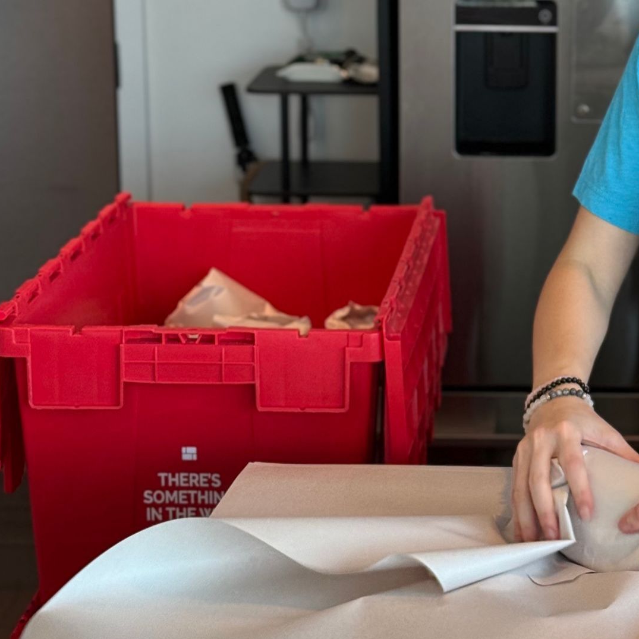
The scene depth at the beaded bracelet at (x=551, y=399) is 6.1 ft.
Looking through the camera, pixel (x=133, y=433) is about 6.6 ft away.
The depth of pixel (x=295, y=374) is 6.5 ft.
